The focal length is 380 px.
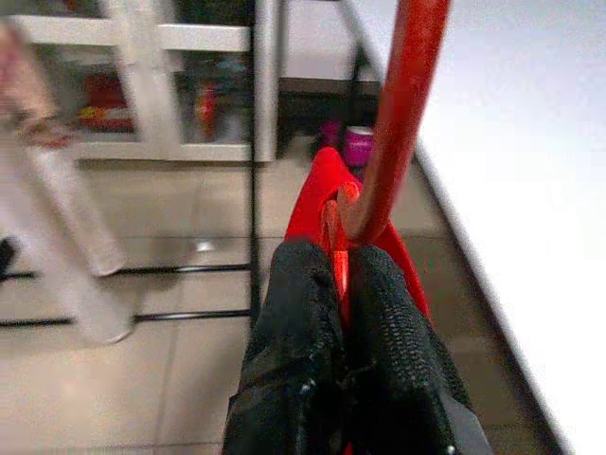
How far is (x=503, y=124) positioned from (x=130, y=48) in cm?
103.4

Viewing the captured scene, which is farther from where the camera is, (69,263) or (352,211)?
(69,263)

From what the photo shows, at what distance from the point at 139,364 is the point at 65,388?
0.150 metres

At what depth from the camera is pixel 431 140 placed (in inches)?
11.07

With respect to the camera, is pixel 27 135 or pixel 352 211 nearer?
pixel 352 211

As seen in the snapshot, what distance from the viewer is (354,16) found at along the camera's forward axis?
1.535 ft

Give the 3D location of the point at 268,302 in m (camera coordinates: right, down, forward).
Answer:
(-0.005, 0.015, 0.069)

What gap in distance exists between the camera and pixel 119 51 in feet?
3.412

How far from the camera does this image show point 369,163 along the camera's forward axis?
0.191 ft

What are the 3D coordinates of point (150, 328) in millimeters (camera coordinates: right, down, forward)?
(-353, 254, 907)

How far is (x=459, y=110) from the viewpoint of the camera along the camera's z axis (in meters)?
0.316

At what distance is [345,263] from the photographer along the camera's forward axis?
0.257 feet

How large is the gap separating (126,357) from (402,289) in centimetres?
93.7

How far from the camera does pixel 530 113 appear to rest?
0.320 meters

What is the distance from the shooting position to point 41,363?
33.16 inches

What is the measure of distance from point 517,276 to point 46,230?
2.177ft

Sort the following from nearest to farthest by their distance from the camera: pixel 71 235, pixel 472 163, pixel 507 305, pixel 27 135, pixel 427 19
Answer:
pixel 427 19
pixel 507 305
pixel 472 163
pixel 27 135
pixel 71 235
